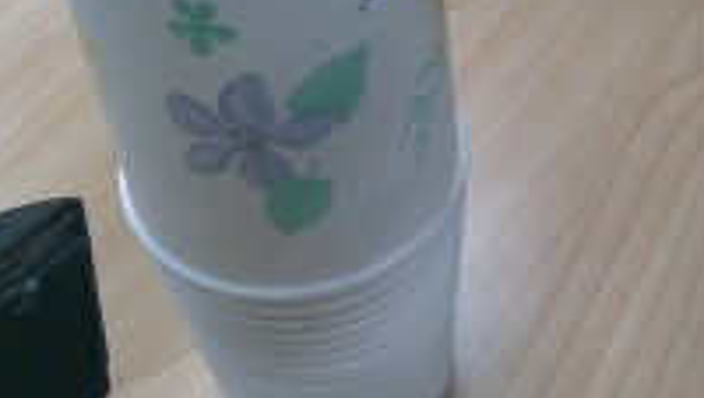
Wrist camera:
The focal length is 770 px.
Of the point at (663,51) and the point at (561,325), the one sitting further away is the point at (663,51).
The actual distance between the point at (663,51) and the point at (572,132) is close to 6 cm.
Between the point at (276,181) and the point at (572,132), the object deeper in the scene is the point at (572,132).
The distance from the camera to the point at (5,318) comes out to 8 cm.
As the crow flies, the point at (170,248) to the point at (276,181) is 3 cm.
